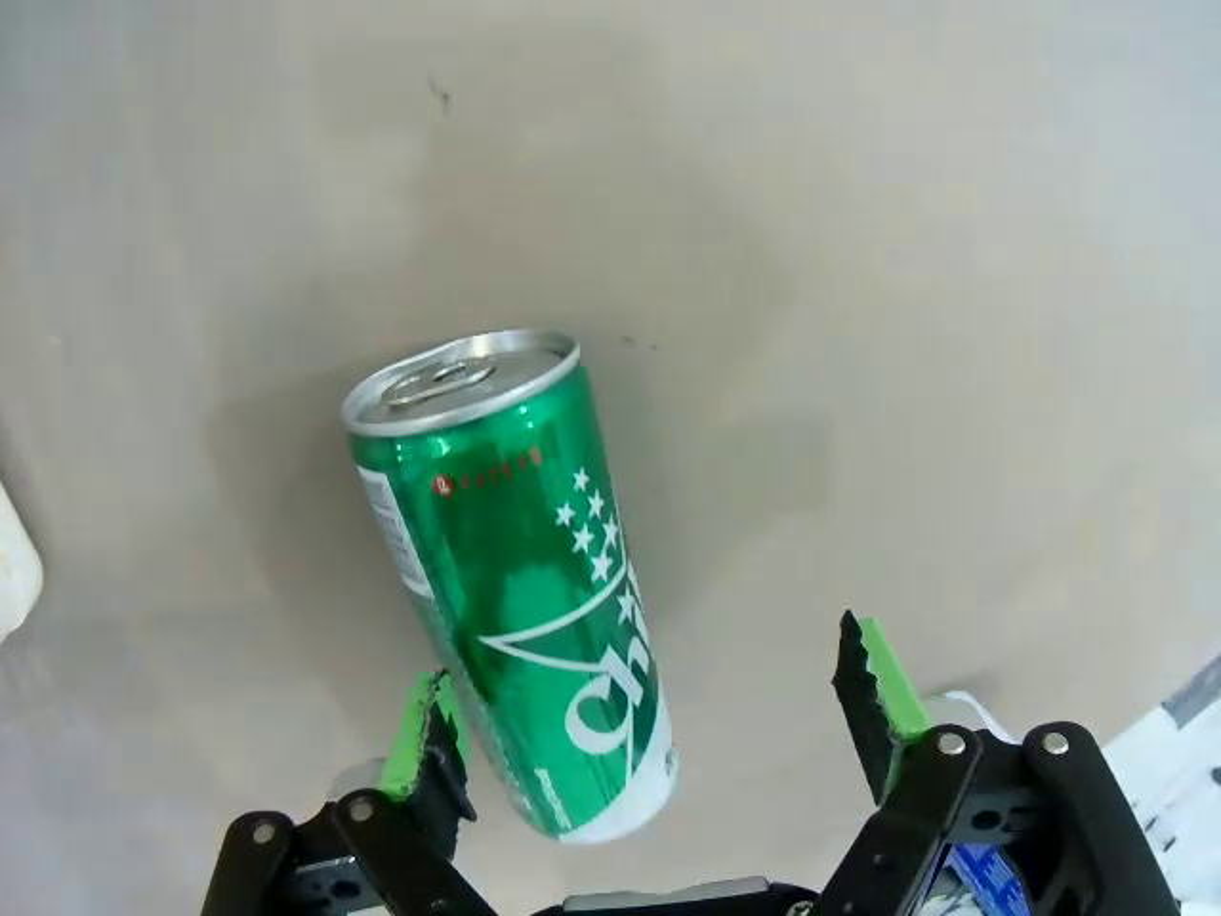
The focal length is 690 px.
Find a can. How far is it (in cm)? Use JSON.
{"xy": [477, 437], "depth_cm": 12.6}
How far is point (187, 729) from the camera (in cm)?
18.8
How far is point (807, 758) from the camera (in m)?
0.262
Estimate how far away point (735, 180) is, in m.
0.164
